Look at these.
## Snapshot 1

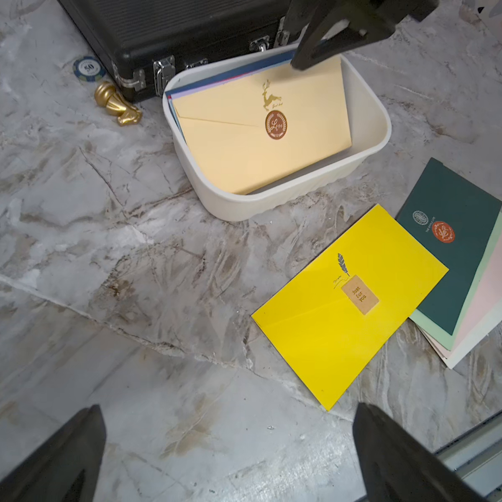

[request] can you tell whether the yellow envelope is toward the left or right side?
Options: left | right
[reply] right
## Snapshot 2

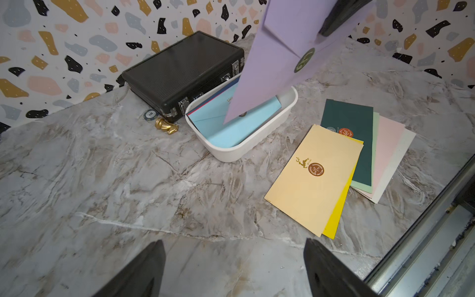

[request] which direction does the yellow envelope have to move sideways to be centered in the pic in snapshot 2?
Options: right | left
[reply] left
